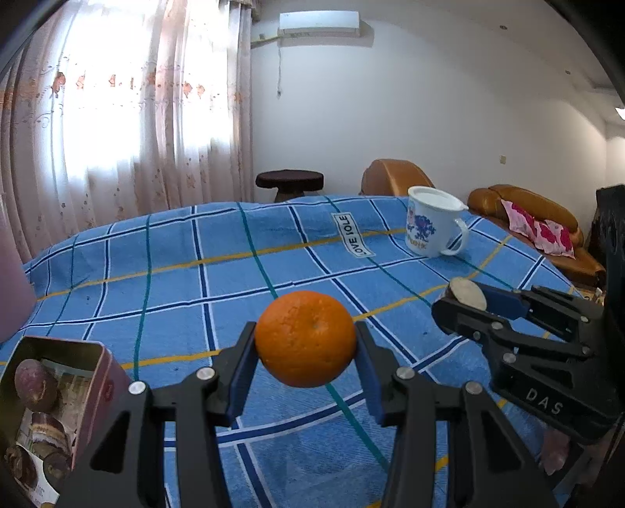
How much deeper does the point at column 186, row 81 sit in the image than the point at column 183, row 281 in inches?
32.1 inches.
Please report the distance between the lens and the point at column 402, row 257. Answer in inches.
14.0 inches.
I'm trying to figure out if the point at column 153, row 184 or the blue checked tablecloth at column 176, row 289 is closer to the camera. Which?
The blue checked tablecloth at column 176, row 289.
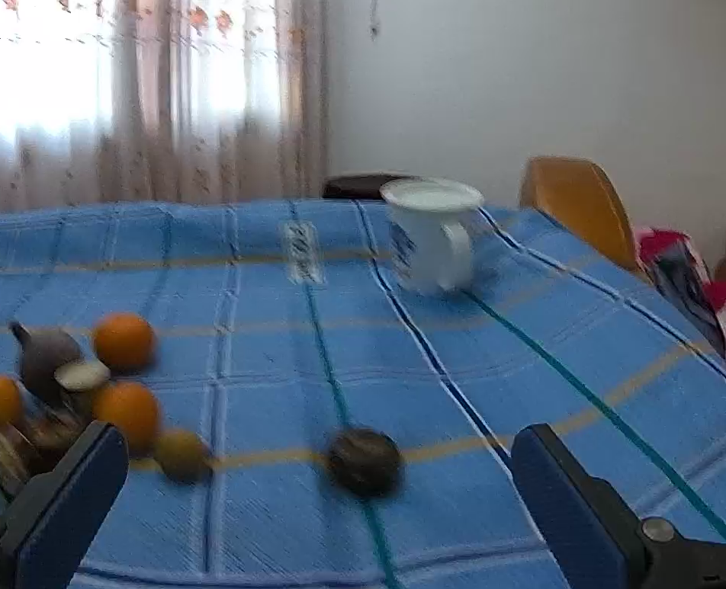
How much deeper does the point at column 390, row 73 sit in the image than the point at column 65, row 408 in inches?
86.9 inches.
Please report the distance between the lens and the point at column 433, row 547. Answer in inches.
7.1 inches.
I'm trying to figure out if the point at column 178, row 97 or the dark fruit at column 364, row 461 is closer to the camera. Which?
The dark fruit at column 364, row 461.
